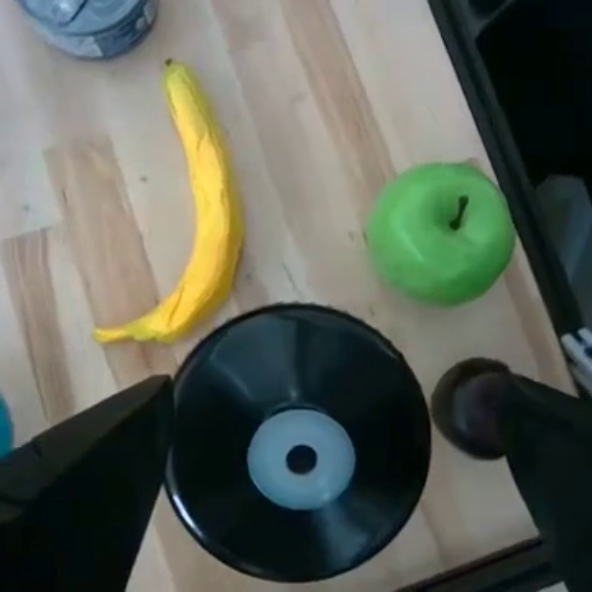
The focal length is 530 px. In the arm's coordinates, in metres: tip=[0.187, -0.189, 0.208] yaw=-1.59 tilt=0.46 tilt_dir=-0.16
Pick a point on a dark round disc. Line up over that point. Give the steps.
Dark round disc: pixel (298, 461)
Going straight down, the gripper lands at: (333, 391)
Gap right in the image: about -0.008 m
Gap up in the image: about -0.014 m
Image right, in the arm's axes = (cos(yaw), sin(yaw)) = (cos(-1.59), sin(-1.59)) = (-0.019, -1.000)
Image up, in the arm's axes = (-sin(yaw), cos(yaw)) = (1.000, -0.019)
Move = gap right * image right + gap up * image up = -0.008 * (-0.019, -1.000) + (-0.014) * (1.000, -0.019) = (-0.014, 0.008) m
New position = tip + move = (0.187, -0.189) + (-0.014, 0.008) = (0.173, -0.181) m
Length of the move = sqrt((-0.014)^2 + 0.008^2) = 0.016 m
Lined up before the move (within 0.02 m)? 0.016 < 0.02, so yes
